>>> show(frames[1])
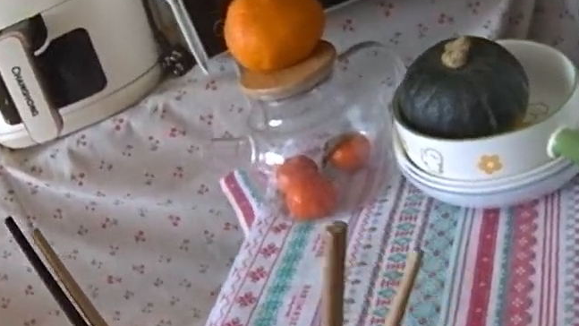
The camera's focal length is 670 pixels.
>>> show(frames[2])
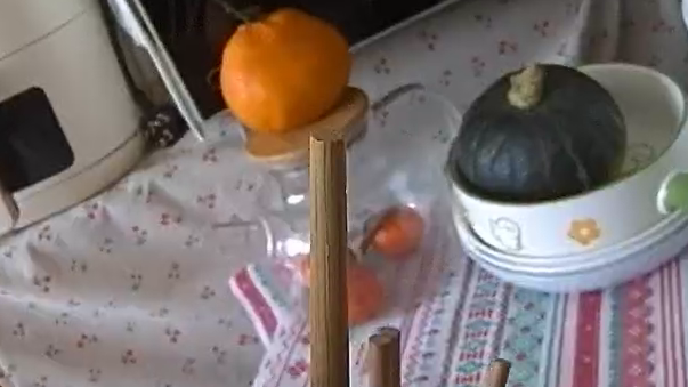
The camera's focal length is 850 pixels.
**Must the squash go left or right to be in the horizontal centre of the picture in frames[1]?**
left

